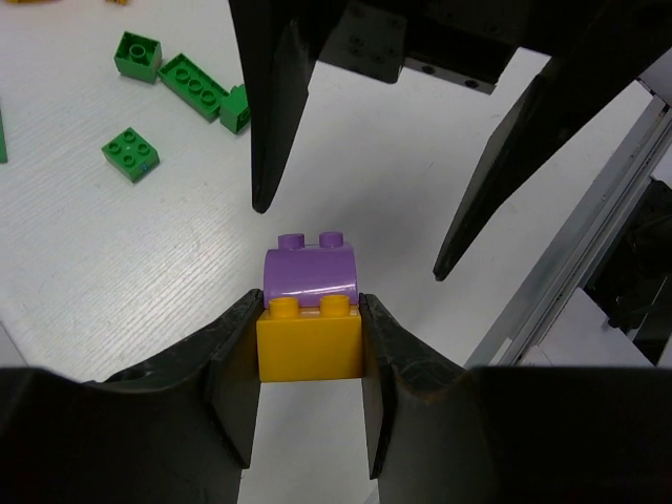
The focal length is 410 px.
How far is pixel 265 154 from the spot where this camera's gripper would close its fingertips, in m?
0.064

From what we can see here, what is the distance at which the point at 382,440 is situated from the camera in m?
0.081

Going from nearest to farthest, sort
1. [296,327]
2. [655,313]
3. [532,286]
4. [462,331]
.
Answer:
[296,327], [462,331], [532,286], [655,313]

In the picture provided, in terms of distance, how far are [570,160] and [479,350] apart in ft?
0.894

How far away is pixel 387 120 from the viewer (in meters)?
0.444

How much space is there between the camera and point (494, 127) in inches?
18.90

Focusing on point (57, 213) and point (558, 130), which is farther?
point (57, 213)

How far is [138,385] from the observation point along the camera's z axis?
6.6 centimetres

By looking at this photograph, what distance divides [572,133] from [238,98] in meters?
0.309

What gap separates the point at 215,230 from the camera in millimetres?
368

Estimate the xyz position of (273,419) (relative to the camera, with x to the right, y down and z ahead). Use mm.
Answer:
(-45, 135, 339)

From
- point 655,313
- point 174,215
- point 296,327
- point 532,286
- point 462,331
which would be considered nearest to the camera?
point 296,327

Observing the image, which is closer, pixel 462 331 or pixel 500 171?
pixel 500 171

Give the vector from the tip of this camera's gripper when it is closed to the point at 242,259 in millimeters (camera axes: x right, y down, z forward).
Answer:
(-71, -13, 217)

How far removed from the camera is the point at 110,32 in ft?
1.284

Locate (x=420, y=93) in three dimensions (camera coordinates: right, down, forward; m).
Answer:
(0.105, -0.183, 0.465)

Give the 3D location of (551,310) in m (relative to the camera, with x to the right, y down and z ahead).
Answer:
(0.235, 0.057, 0.429)

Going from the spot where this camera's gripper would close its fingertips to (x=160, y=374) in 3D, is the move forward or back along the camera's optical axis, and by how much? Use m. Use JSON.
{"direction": "back", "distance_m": 0.075}

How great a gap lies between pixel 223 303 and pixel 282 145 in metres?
0.205

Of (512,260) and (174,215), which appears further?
(512,260)

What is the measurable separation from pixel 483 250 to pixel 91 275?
370 mm

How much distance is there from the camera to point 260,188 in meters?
0.177

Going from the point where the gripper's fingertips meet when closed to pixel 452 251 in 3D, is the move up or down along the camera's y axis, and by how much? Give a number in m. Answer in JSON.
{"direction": "up", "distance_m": 0.019}

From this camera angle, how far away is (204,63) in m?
0.407

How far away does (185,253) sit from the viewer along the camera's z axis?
0.356 meters

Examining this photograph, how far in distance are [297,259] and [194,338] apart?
5.3 centimetres

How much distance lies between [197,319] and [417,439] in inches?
12.42
